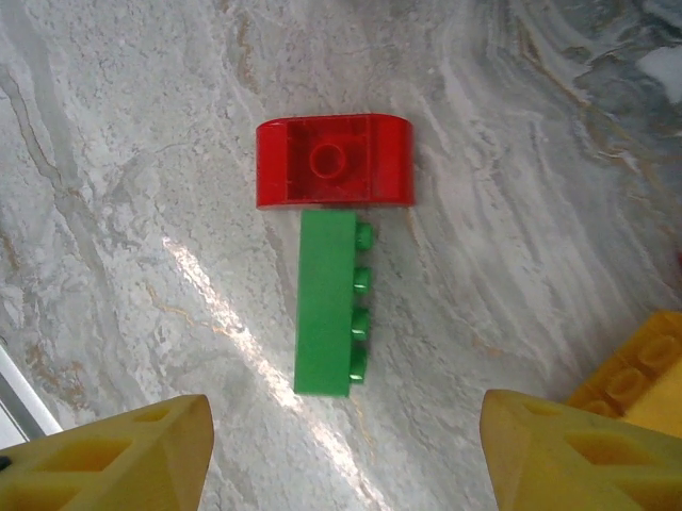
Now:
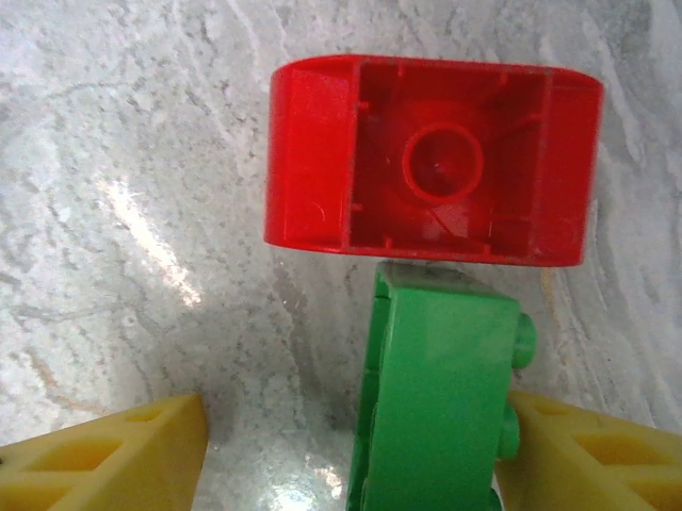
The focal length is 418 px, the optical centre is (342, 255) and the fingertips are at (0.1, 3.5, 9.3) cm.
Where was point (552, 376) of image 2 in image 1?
[419, 274]
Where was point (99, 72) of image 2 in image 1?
[178, 138]
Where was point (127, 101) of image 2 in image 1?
[191, 150]
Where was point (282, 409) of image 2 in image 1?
[273, 303]
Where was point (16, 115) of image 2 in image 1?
[140, 162]
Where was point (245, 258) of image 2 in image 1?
[250, 222]
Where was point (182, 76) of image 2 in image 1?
[217, 135]
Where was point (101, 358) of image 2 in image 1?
[179, 282]
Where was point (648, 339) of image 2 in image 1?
[469, 249]
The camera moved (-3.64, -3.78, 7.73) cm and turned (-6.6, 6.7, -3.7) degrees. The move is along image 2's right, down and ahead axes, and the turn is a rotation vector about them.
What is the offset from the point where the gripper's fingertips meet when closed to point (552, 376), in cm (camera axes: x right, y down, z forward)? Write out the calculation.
Match in image 1: (419, 274)
Lens distortion: small
With the camera's turn undone = (419, 274) rotated by (6.6, -6.7, 3.7) degrees = (370, 229)
Disparity in x = 370 - 552 = -182 px
Pixels from centre = 370 - 342 = 28 px
Depth = (focal length * move right - pixels from centre * move ahead) / disparity = (418 * (-3.64) - 28 * 7.73) / (-182) = (-1521.52 - 216.44) / (-182) = -1737.96 / (-182) = 9.5 cm
Right of the camera = (x - centre x) * depth / focal length = (552 - 342) * 9.5 / 418 = 4.8 cm
Down from the camera = (y - centre y) * depth / focal length = (376 - 255) * 9.5 / 418 = 2.8 cm
From the fingertips = (right, down, depth) - fingertips = (4.8, 2.8, 9.5) - (0.1, 3.5, 9.3) = (4.7, -0.7, 0.2) cm
Between the fingers? maybe
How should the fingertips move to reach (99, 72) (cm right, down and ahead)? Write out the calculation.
Match in image 1: (178, 138)
Lens distortion: small, but the shift is too small to rely on once the turn is undone
Depth by eye: about 8.8 cm
Right of the camera = (x - centre x) * depth / focal length = (99 - 342) * 8.8 / 418 = -5.1 cm
Down from the camera = (y - centre y) * depth / focal length = (72 - 255) * 8.8 / 418 = -3.9 cm
From the fingertips = (right, down, depth) - fingertips = (-5.1, -3.9, 8.8) - (0.1, 3.5, 9.3) = (-5.2, -7.4, -0.5) cm
Between the fingers? no
